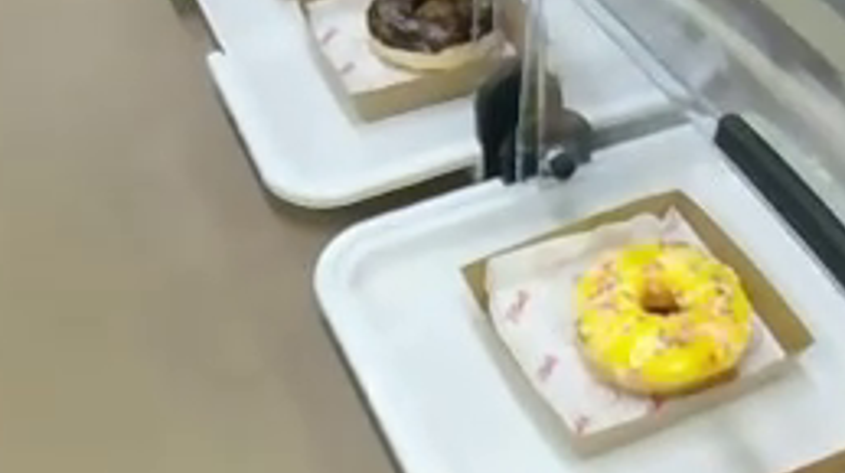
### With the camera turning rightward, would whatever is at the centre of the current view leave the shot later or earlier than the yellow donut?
earlier

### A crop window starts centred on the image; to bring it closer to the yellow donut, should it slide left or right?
right

